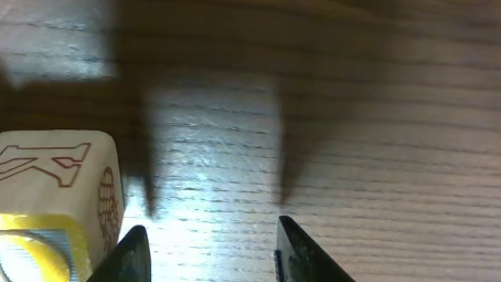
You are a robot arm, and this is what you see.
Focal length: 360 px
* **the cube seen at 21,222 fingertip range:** 1.9 in
